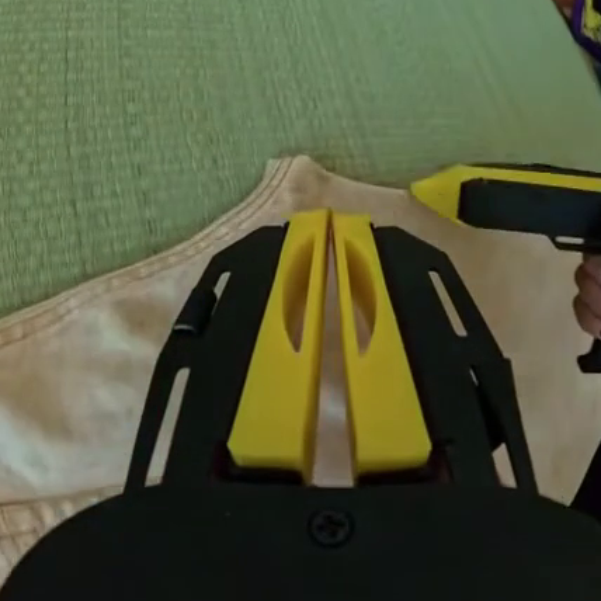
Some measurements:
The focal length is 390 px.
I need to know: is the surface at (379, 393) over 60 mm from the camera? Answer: yes
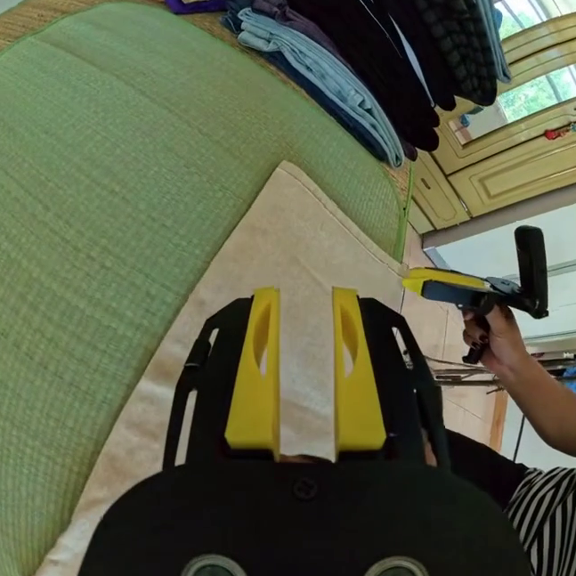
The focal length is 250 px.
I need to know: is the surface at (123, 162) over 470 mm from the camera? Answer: no
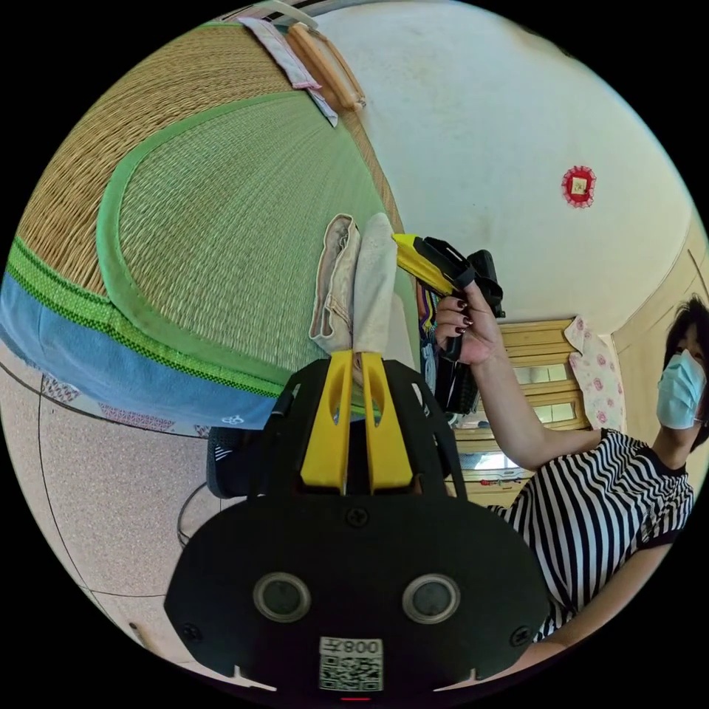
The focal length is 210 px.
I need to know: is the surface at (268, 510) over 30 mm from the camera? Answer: yes
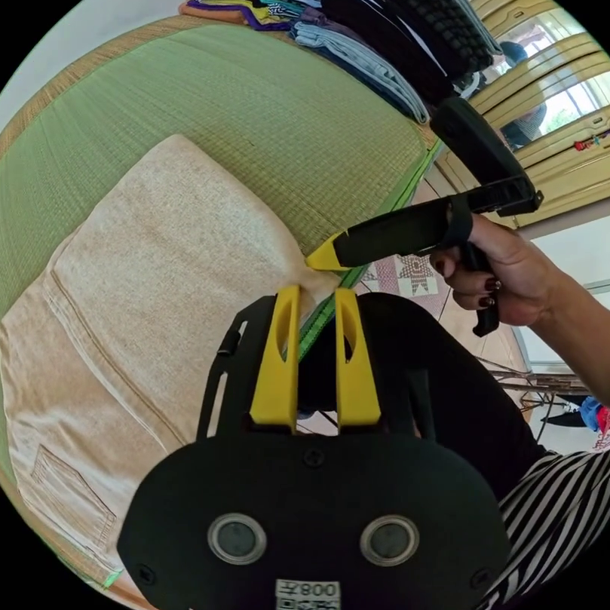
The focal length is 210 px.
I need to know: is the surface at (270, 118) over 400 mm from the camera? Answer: no
